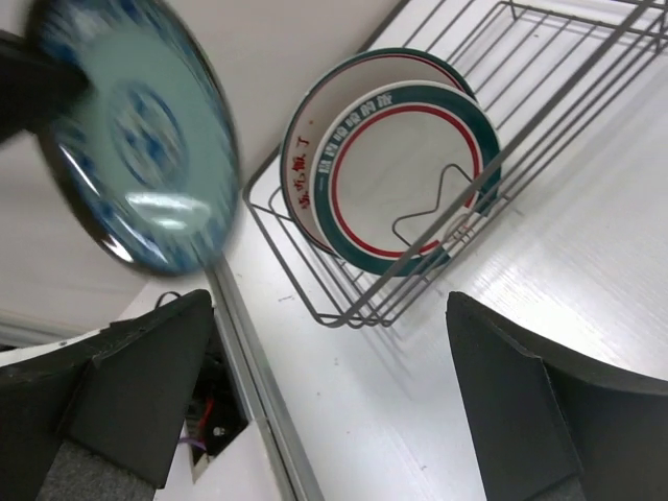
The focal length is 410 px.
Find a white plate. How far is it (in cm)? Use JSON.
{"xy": [388, 156], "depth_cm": 36.1}
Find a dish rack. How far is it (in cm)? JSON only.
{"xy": [544, 68], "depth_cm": 44.3}
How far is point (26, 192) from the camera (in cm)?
59.1
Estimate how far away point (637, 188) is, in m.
0.341
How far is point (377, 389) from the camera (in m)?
0.414
